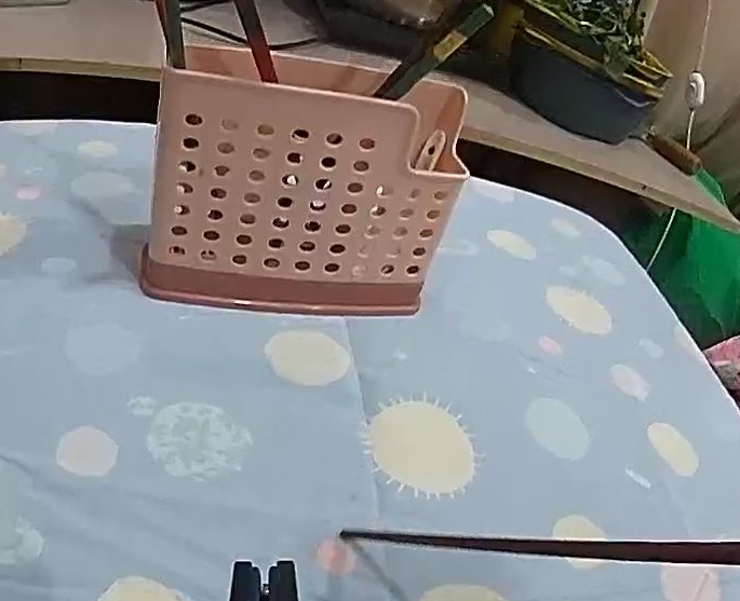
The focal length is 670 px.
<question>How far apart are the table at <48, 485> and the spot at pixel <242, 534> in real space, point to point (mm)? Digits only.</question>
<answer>92</answer>
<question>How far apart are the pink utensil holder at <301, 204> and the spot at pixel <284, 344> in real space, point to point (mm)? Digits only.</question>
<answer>82</answer>
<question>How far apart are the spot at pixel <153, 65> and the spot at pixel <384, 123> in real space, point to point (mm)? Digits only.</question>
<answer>379</answer>
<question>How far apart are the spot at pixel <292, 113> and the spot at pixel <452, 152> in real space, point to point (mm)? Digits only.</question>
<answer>127</answer>
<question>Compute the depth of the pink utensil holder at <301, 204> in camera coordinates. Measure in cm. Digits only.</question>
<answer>37.6</answer>
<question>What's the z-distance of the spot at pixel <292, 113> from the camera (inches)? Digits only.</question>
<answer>13.3</answer>
